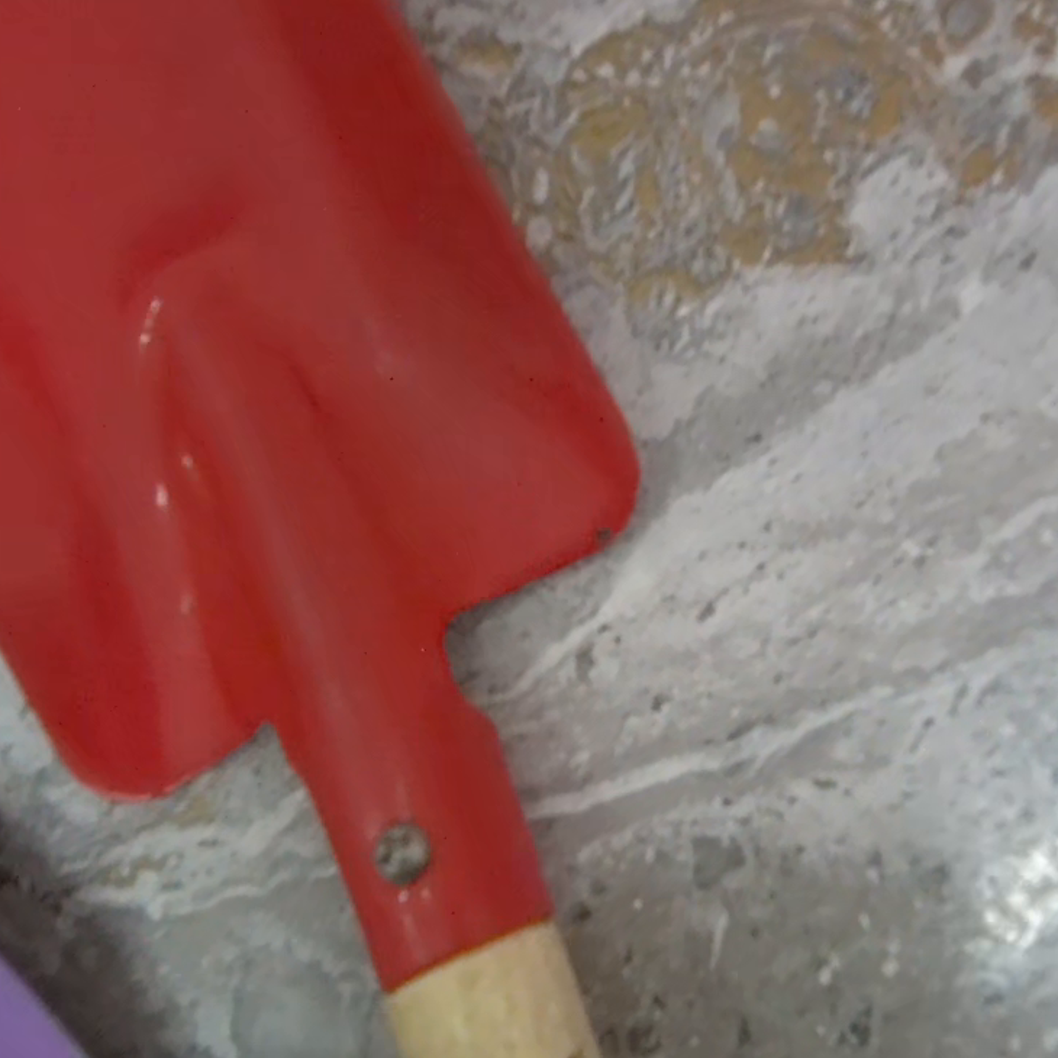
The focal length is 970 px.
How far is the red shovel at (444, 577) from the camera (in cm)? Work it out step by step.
Actual size ≈ 6.5 cm
Edges: (98, 785), (635, 463)
Apparent size = √((635 - 98)² + (785 - 463)²) = 626 px
Depth = focal length · actual size / apparent size = 970 · 6.5 / 626 = 10.1 cm
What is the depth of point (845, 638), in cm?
9.9
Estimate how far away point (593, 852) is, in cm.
10.4
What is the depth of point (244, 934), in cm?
11.1
